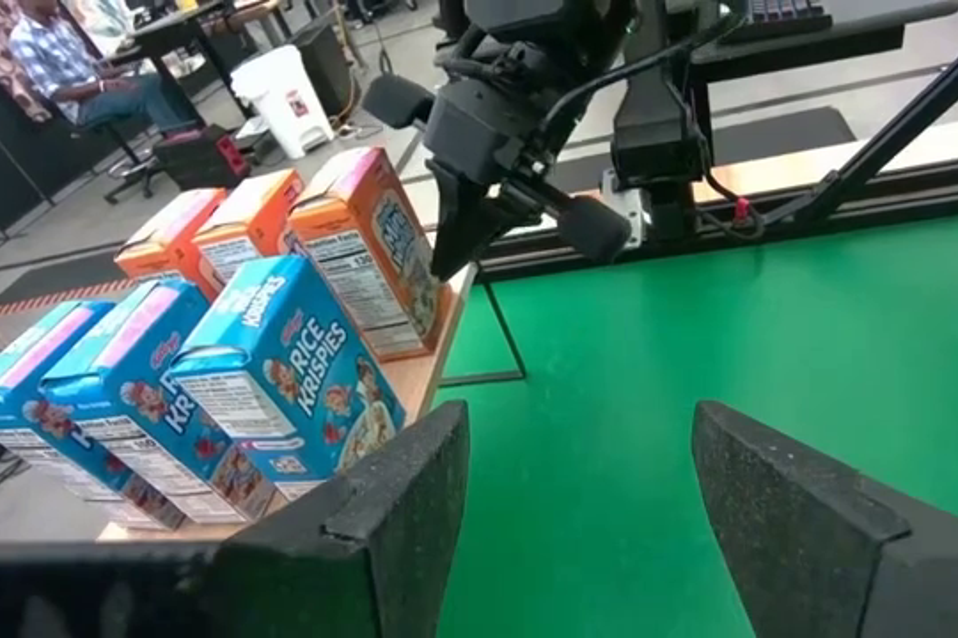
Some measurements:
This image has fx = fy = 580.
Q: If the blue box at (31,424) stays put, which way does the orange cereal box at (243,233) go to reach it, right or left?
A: left
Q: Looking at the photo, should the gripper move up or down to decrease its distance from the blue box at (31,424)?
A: down
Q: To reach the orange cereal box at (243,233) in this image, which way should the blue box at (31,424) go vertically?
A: up
